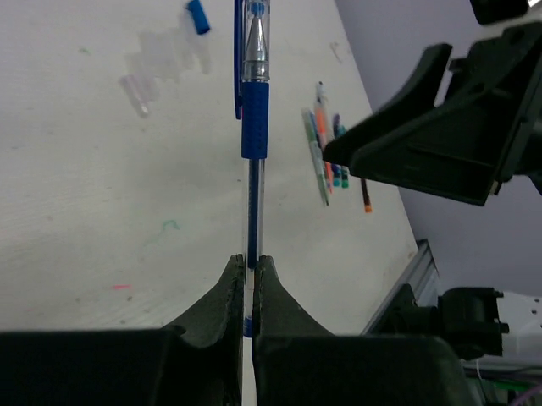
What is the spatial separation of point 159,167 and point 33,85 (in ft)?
0.32

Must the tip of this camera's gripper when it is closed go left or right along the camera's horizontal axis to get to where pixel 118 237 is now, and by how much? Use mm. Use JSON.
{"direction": "left", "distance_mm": 105}

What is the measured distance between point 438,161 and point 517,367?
709 mm

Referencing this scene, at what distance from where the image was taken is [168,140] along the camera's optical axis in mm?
287

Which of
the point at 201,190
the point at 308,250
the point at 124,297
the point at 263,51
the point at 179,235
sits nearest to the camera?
the point at 263,51

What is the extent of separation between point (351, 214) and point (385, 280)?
0.440 feet

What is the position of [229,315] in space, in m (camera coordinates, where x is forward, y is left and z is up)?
(0.081, 0.012, -0.027)

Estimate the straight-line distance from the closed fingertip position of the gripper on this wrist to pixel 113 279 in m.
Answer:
0.13

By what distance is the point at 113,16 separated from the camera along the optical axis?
27.4cm

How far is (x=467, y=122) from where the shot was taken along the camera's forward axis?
0.19m

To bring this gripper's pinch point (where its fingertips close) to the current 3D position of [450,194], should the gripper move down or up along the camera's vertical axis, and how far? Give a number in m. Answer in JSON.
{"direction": "up", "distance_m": 0.031}

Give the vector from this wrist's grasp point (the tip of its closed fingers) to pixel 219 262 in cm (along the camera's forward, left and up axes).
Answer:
(15.1, 4.3, -2.7)

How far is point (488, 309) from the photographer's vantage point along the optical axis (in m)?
0.42

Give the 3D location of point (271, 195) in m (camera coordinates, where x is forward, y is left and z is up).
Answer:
(0.378, 0.006, 0.011)

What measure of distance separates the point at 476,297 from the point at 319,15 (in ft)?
1.77

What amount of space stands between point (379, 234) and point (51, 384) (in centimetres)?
58.3

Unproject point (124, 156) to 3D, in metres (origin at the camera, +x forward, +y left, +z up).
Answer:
(0.253, 0.117, 0.038)

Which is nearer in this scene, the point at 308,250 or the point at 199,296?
the point at 199,296

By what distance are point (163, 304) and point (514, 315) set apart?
416 millimetres

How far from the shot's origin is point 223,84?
35.9 cm

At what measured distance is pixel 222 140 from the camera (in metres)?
0.34

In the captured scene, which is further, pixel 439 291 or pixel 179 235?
pixel 439 291

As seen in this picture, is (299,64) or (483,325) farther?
(299,64)

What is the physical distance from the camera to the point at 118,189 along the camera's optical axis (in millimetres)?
243

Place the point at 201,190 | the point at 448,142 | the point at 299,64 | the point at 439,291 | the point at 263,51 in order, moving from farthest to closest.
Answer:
the point at 439,291 > the point at 299,64 > the point at 201,190 > the point at 448,142 > the point at 263,51

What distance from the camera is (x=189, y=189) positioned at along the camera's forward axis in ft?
0.96

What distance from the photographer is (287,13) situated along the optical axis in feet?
1.69
